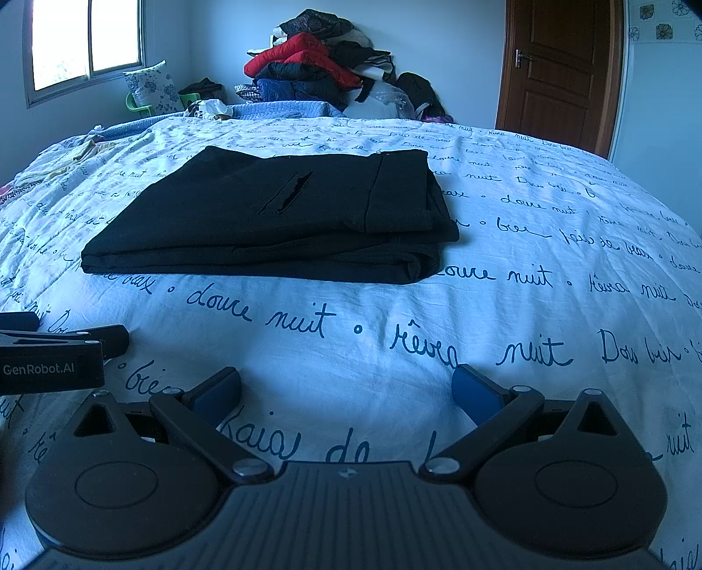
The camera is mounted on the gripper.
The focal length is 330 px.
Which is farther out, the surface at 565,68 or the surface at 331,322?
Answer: the surface at 565,68
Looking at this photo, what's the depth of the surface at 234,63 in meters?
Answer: 2.13 metres
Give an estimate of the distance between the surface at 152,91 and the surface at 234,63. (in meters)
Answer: 0.77 metres
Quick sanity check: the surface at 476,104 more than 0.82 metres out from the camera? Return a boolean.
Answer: true
